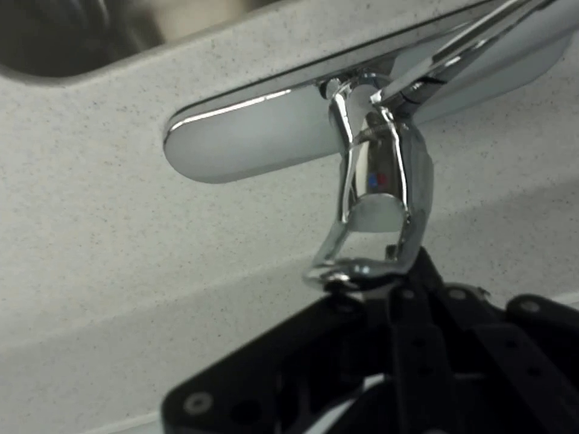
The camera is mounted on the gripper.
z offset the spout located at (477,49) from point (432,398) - 87 mm
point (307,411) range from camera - 108 mm
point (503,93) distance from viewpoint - 272 mm
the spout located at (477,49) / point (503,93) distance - 126 mm
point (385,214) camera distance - 188 mm
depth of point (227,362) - 100 mm
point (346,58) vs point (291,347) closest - point (291,347)
